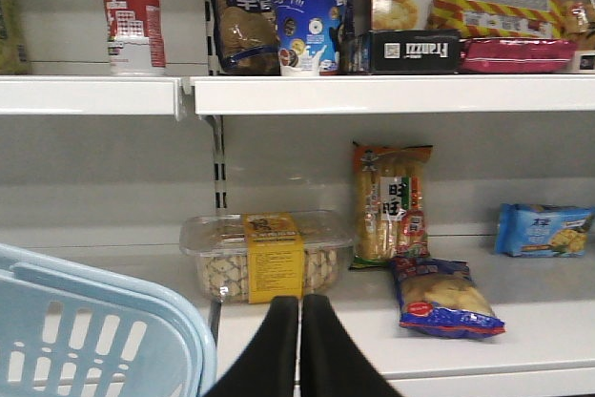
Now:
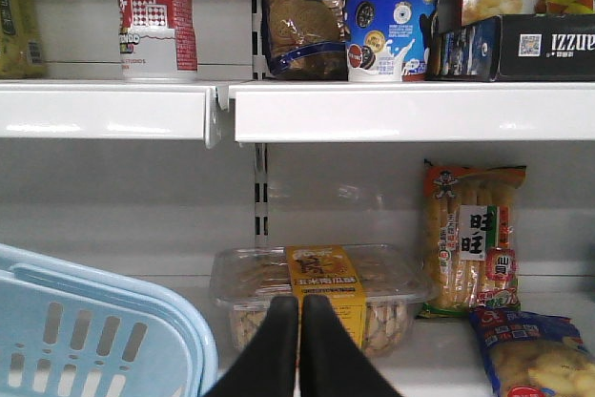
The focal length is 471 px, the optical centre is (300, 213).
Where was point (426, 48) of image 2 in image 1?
[336, 51]
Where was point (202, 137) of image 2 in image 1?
[173, 114]
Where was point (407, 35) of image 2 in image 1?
[320, 42]
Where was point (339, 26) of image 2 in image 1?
[274, 34]
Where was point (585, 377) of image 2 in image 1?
[466, 295]
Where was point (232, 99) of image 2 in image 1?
[192, 86]
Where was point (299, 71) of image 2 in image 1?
[245, 68]
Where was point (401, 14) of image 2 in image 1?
[315, 27]
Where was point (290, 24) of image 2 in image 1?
[236, 31]
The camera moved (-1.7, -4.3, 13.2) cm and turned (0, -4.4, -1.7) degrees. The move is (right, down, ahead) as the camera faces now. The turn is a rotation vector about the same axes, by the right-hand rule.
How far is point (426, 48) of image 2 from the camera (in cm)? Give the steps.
Same point in image 1: (336, 51)
Lens distortion: small
With the camera's turn undone = (336, 51) rotated by (0, 4.4, 1.7) degrees = (378, 51)
Shift in x = 378 − 426 = -48 px
Pixels from centre = 378 − 300 = 78 px
Depth = (focal length × move right − pixels from centre × move ahead) / shift = (471 × (-1.7) − 78 × 13.2) / (-48) = (-800.7 − 1029.6) / (-48) = -1830.3 / (-48) = 38.1 cm
